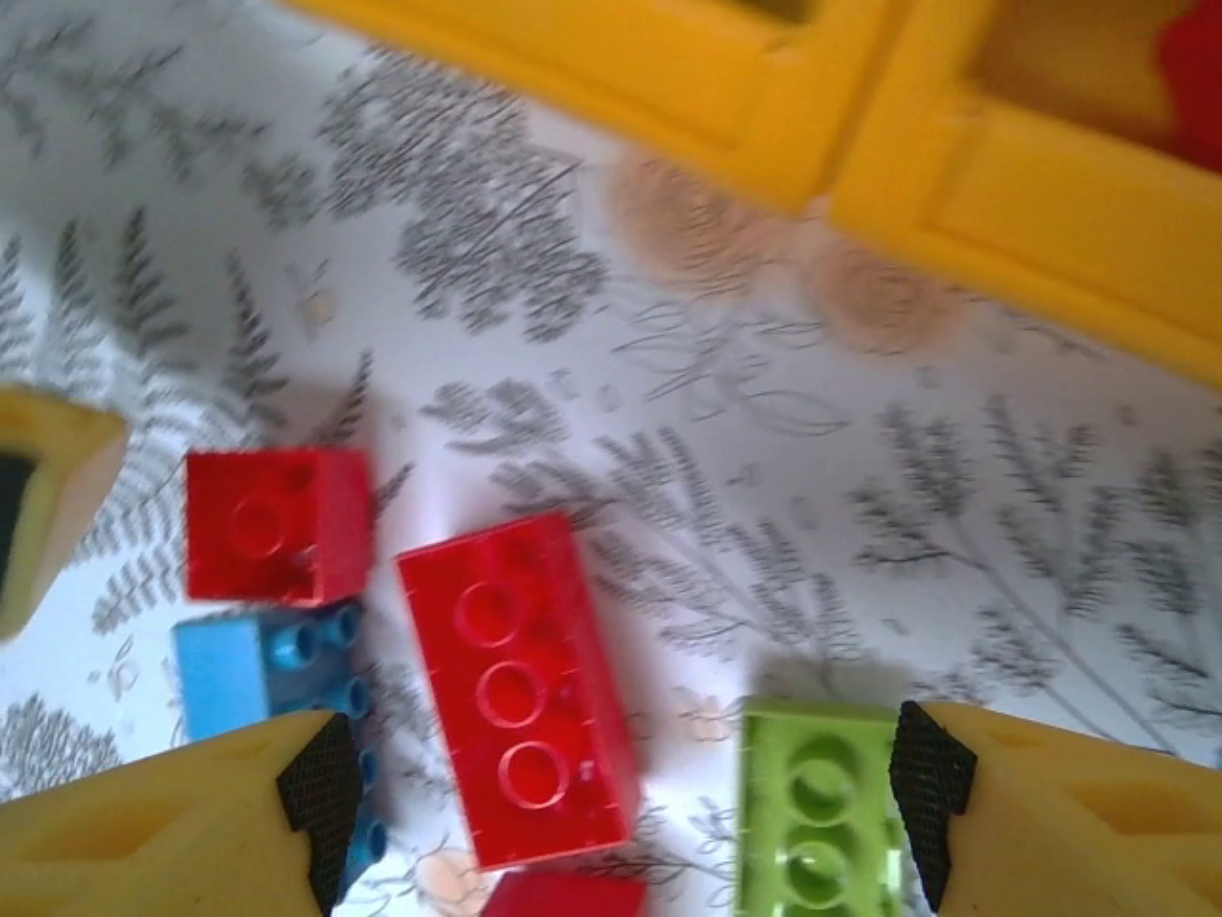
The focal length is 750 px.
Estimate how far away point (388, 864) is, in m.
0.172
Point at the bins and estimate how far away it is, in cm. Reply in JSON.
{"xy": [648, 77], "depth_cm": 12.3}
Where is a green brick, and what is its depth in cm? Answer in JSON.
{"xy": [825, 822], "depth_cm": 14.2}
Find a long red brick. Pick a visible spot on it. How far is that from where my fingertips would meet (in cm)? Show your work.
Where the fingertips would meet: pixel (626, 742), depth ≈ 9.3 cm
Long red brick: pixel (514, 690), depth ≈ 14.4 cm
Ahead = object depth − fingertip depth = 14.4 − 9.3 = 5.1 cm
Right of the fingertips ≈ -2.1 cm
Down from the fingertips ≈ 0.9 cm
Straight-line distance = √(ahead² + right² + down²) = √(5.1² + (-2.1)² + 0.9²) = 5.6 cm
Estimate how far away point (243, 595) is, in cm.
15.4
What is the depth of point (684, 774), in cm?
15.9
